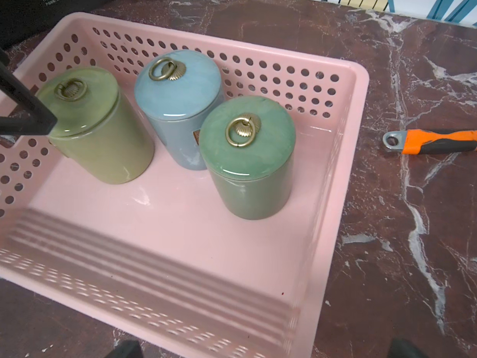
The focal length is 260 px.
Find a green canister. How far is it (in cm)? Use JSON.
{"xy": [247, 132], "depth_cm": 20.0}
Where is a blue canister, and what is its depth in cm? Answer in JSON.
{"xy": [178, 91], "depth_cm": 22.5}
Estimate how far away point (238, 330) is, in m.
0.235
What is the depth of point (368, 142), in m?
0.306
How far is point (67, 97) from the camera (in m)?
0.223
